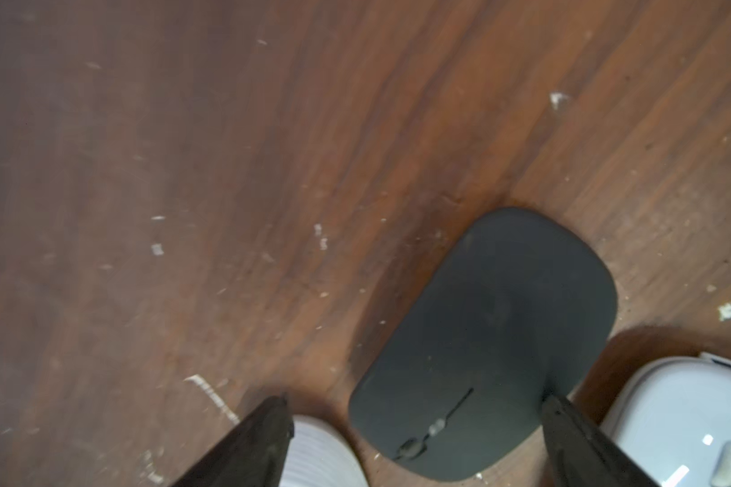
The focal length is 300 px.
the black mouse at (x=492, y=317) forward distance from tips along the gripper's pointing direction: 0.020m
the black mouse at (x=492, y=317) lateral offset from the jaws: right by 0.027m
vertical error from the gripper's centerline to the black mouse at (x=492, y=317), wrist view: up by 0.021m
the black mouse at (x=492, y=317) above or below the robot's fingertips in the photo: above
